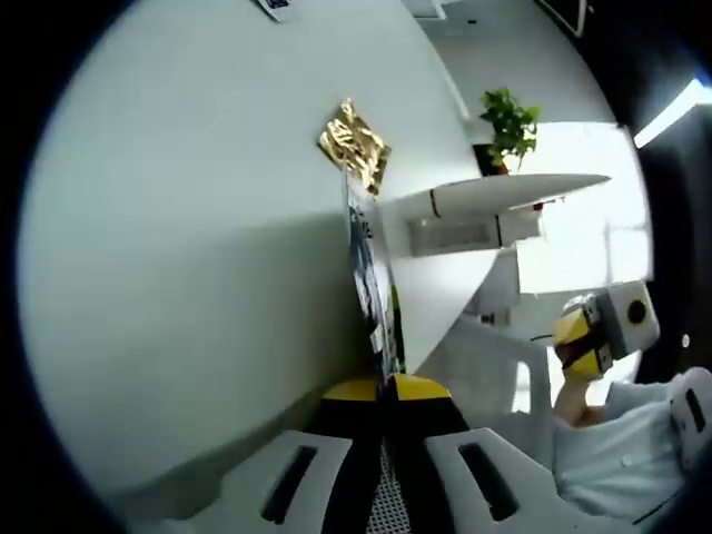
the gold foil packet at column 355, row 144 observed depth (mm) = 144
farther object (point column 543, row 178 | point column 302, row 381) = point column 543, row 178
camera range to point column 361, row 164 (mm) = 148
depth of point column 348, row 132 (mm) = 139
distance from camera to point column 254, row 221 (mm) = 85
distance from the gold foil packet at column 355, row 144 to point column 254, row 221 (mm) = 96
